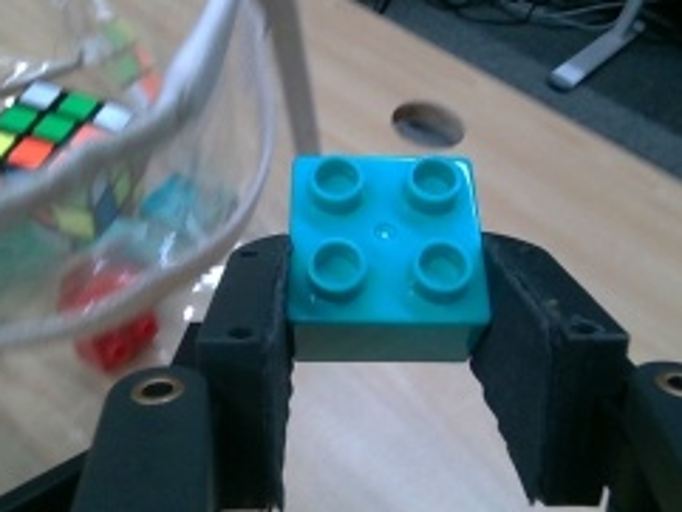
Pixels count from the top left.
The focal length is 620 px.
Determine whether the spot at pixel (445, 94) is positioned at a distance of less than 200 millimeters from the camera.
no
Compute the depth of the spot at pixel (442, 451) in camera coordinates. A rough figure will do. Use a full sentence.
The spot at pixel (442, 451) has a depth from the camera of 272 millimeters.
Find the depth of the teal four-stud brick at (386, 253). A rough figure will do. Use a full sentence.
Seen from the camera, the teal four-stud brick at (386, 253) lies at a depth of 94 millimeters.
